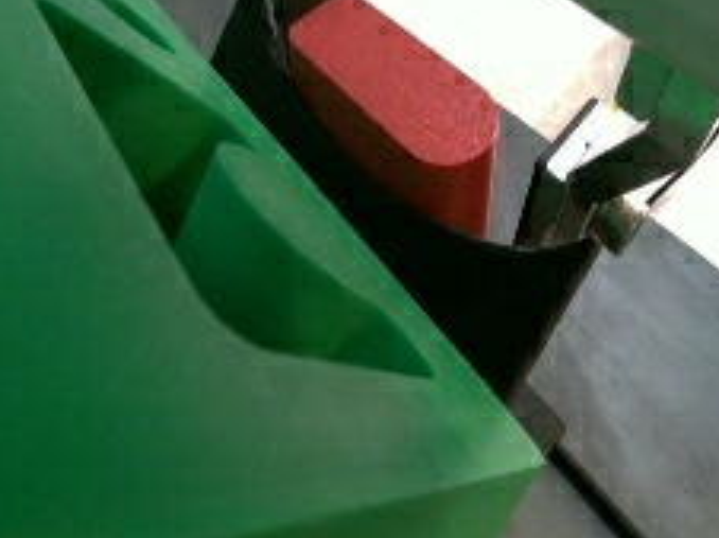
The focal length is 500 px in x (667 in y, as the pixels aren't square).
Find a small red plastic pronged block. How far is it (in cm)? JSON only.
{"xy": [427, 132], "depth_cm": 11.2}
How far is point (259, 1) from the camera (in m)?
0.136
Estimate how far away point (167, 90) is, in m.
0.088
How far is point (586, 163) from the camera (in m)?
0.090
